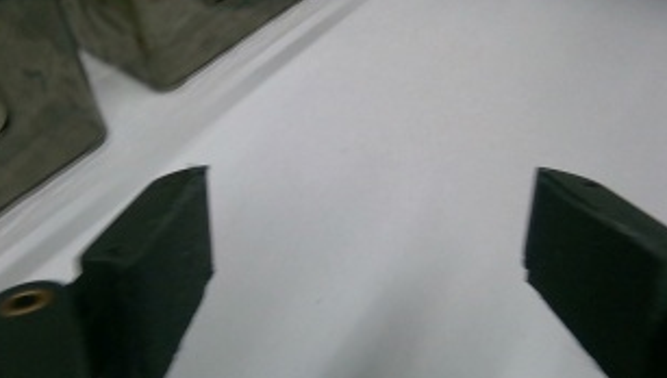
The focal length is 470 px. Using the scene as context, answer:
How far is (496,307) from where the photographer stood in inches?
6.70

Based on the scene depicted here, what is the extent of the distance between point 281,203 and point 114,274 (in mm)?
128

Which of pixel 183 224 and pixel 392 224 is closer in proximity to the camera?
pixel 183 224

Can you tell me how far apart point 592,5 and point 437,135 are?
0.177 meters

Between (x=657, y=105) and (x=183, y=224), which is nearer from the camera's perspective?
(x=183, y=224)

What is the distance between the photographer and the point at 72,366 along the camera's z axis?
0.174ft

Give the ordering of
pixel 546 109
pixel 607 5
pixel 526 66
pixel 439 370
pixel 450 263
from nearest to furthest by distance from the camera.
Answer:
pixel 439 370, pixel 450 263, pixel 546 109, pixel 526 66, pixel 607 5

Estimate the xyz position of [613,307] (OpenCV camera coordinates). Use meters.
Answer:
(0.044, 0.019, 0.075)

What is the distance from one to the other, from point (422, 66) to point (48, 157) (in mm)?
185

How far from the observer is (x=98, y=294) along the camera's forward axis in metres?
0.066

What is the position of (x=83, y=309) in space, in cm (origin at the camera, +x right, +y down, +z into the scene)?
(-3.5, 1.7, 6.7)

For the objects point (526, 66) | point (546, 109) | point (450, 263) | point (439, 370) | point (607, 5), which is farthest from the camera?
point (607, 5)

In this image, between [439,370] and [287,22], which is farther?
[287,22]

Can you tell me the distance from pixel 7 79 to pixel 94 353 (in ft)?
0.427

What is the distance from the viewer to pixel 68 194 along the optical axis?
0.188 m

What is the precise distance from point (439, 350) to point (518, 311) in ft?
0.110

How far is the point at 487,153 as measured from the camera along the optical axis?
21.7 cm

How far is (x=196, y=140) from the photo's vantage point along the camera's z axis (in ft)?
0.691

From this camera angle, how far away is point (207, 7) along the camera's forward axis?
221 mm

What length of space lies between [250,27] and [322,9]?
0.051 m

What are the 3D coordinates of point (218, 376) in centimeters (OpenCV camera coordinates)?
(-3.6, 5.8, 14.9)

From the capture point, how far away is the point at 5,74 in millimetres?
154

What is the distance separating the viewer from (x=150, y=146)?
0.677ft
